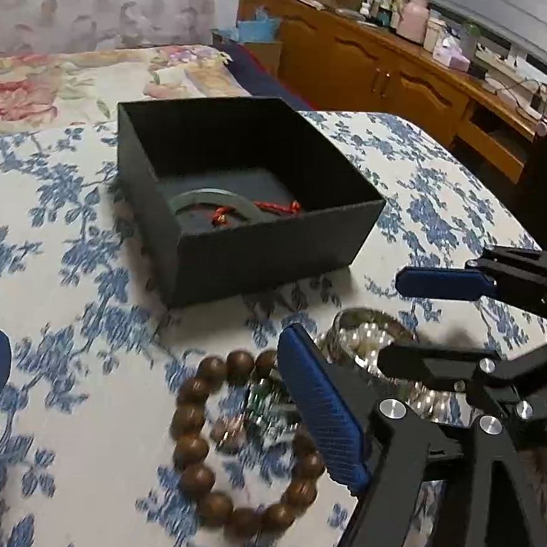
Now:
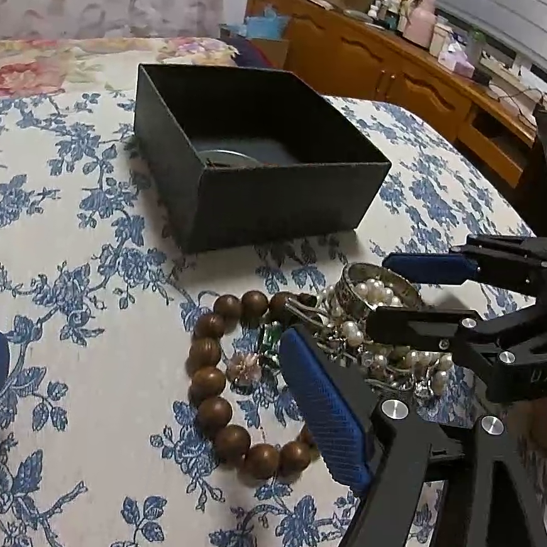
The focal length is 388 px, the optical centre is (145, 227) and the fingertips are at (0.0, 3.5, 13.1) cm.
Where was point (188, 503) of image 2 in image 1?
out of view
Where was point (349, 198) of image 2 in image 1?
[341, 240]
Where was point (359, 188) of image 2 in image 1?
[352, 229]
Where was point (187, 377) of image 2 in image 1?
[171, 442]
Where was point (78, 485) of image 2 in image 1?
out of view
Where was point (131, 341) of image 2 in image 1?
[116, 406]
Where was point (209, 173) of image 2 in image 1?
[187, 236]
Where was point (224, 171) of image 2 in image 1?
[204, 234]
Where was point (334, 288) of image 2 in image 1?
[324, 338]
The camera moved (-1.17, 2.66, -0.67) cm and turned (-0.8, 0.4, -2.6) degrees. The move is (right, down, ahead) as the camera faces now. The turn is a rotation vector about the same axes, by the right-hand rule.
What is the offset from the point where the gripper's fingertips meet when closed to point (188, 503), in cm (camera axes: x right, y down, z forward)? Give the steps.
Match in image 1: out of view, so can't triangulate
Depth by eye ≈ 11.7 cm
Right of the camera ≈ 1.6 cm
Down from the camera ≈ 10.3 cm
Offset = (right, down, depth) - fingertips = (1.6, 10.3, 11.7) - (0.0, 3.5, 13.1) = (1.6, 6.8, -1.4) cm
Would the fingertips close on that exact spot? no
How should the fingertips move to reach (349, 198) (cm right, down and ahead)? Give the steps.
Match in image 1: (341, 240)
Lens distortion: too large to triangulate
Depth by eye ≈ 20.7 cm
Right of the camera ≈ 12.1 cm
Down from the camera ≈ -1.7 cm
Offset = (right, down, depth) - fingertips = (12.1, -1.7, 20.7) - (0.0, 3.5, 13.1) = (12.1, -5.2, 7.6) cm
Would the fingertips close on that exact spot? no
